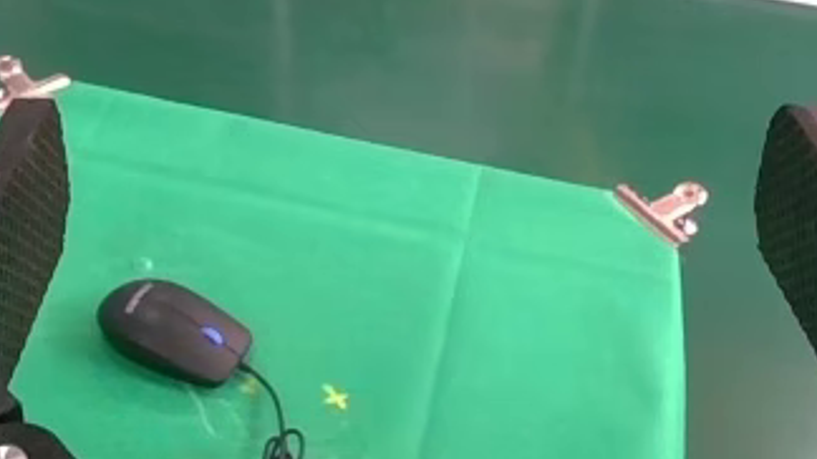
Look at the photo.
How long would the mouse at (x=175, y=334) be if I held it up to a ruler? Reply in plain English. Roughly 0.095 m.
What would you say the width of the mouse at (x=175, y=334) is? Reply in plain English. 0.054 m wide.
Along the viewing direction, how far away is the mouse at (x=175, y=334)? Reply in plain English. That's 0.681 m.
